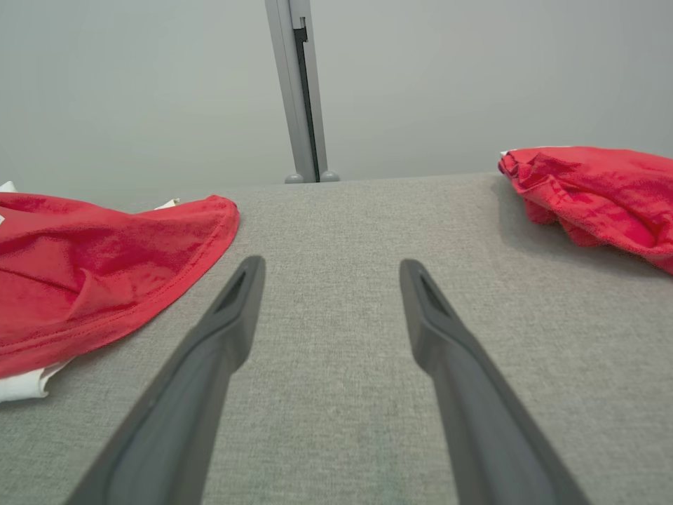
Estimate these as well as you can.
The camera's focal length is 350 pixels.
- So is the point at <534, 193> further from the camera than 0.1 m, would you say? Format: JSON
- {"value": true}
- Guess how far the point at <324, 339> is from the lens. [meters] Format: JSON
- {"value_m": 0.195}
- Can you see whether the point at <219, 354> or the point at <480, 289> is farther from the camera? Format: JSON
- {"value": "point at <480, 289>"}
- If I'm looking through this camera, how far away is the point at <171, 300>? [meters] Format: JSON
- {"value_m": 0.225}
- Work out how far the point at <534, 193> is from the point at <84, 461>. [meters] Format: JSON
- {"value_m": 0.287}
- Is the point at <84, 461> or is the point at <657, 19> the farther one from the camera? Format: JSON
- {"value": "point at <657, 19>"}
